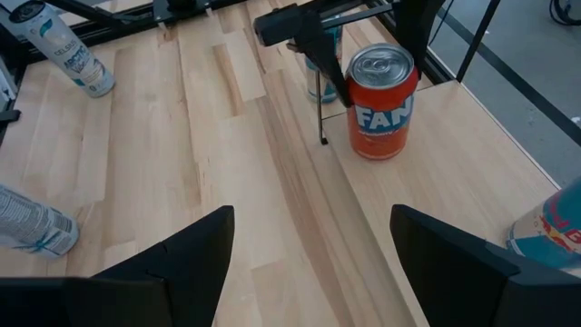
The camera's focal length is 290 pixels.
The span of the orange aluminium can from edge to edge is 5cm.
Physically, the orange aluminium can is about 12cm in length.
